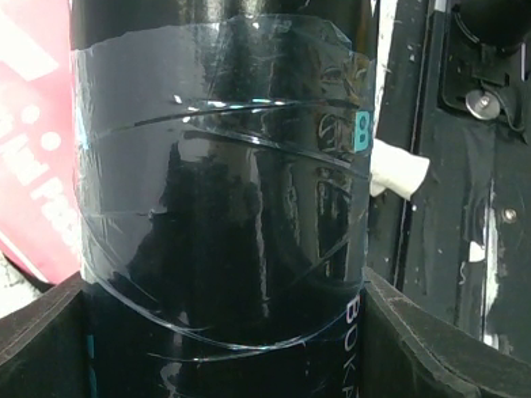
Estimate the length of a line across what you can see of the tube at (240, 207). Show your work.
True span ≈ 5.8 cm
Endpoints: (80, 207), (365, 207)
Apparent span = 365 - 80 = 285 px
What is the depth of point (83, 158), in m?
0.107
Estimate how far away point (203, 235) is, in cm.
9.5
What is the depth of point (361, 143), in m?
0.104
